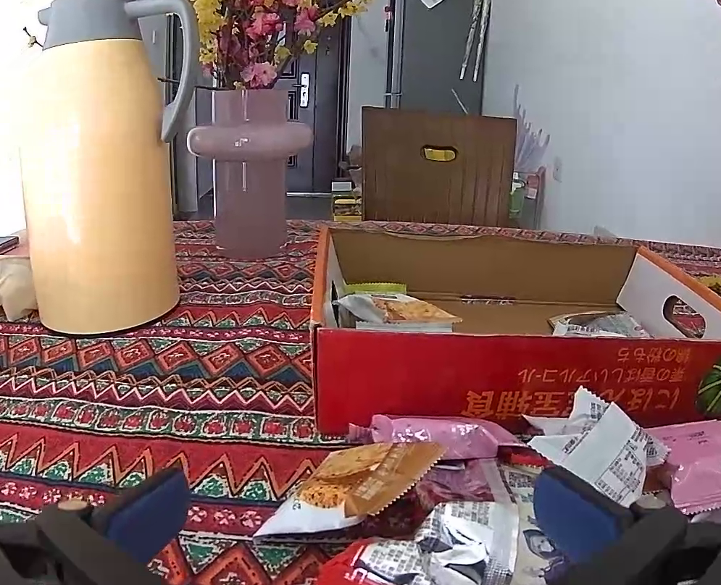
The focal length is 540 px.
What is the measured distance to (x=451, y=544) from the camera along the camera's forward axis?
0.17m

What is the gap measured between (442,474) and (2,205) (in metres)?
3.23

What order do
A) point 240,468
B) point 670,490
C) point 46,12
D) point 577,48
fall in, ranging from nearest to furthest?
point 670,490
point 240,468
point 46,12
point 577,48

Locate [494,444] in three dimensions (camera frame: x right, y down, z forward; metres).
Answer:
(0.064, 0.072, 0.245)

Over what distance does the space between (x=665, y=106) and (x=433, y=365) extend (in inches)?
54.77

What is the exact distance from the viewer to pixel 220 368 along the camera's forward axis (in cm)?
38.1

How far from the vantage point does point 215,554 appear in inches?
8.60

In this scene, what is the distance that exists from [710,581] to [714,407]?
0.33 m

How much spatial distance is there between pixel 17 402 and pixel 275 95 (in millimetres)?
429

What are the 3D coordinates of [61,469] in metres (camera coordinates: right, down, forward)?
(-0.170, 0.097, 0.261)

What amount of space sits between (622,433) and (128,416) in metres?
0.29

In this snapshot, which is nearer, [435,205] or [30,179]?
[30,179]

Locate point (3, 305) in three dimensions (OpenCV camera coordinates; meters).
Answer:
(-0.343, 0.005, 0.440)

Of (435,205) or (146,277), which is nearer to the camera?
(146,277)

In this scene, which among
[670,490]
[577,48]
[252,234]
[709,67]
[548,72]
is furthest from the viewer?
[548,72]

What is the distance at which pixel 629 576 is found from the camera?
64mm

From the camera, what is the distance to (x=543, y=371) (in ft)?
0.98

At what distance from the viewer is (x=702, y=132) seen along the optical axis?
1.12m

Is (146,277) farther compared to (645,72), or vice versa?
(645,72)

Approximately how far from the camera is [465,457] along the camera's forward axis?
0.25 meters

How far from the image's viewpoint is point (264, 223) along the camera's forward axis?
63.0 centimetres

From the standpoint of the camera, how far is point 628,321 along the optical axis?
0.43m

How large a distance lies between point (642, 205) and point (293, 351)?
137.7 cm
